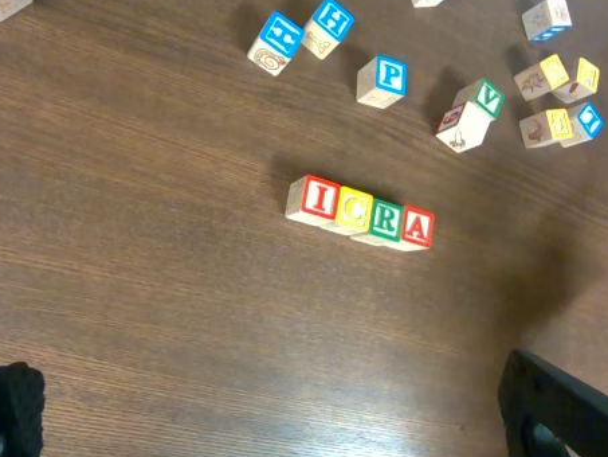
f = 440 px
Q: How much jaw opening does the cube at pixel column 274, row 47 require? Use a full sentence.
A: Side to side, the width of the cube at pixel column 274, row 47 is about 3.1 cm.
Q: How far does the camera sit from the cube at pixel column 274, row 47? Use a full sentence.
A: The depth of the cube at pixel column 274, row 47 is 33.4 cm.
